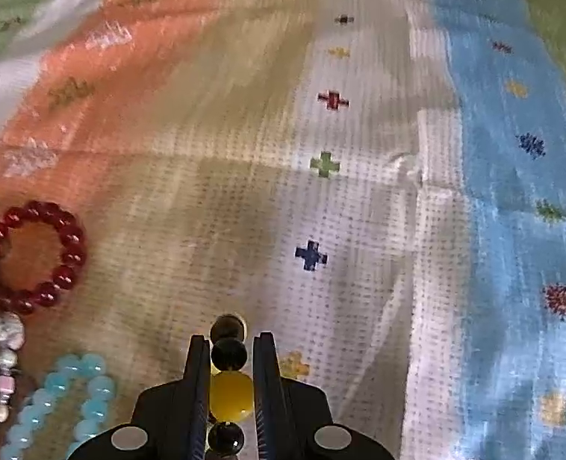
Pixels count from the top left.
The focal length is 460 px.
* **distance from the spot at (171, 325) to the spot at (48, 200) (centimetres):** 11.6
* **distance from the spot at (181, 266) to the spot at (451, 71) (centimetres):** 23.9
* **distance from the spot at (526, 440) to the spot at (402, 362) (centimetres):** 7.7
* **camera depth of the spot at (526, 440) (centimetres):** 18.0
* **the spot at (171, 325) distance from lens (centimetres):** 20.8
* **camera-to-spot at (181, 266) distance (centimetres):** 22.5
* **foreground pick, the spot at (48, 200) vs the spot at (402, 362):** spot at (402, 362)
